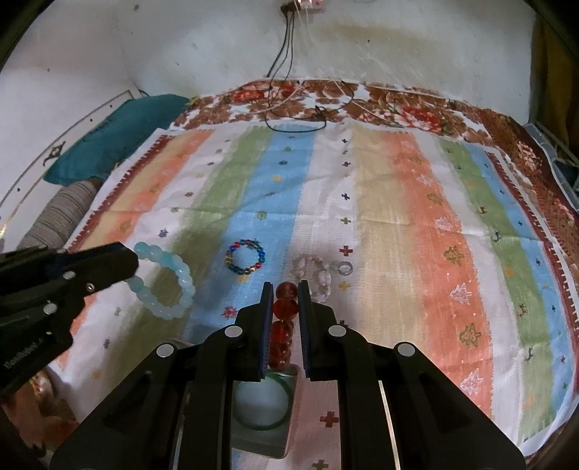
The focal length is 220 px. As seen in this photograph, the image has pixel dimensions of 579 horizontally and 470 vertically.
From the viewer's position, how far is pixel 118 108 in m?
0.73

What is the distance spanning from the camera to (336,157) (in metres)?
0.48

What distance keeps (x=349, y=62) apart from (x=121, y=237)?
0.97m

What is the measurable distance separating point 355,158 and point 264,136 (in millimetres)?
272

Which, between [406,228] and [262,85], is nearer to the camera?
[406,228]

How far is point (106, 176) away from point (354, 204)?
0.75 metres

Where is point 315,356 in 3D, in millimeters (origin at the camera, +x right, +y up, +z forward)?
(9, -42, 70)

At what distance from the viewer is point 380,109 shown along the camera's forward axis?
642 mm

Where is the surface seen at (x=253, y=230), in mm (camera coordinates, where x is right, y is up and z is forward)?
(-59, 10, 365)

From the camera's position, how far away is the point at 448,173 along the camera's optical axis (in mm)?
432

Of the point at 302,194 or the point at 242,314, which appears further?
the point at 302,194

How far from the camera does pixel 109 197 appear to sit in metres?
0.50

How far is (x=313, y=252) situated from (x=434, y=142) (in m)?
0.54

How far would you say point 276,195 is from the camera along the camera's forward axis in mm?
412

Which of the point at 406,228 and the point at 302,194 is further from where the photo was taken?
the point at 302,194

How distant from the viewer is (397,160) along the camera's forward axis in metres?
0.47

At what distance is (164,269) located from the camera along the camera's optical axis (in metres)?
0.32
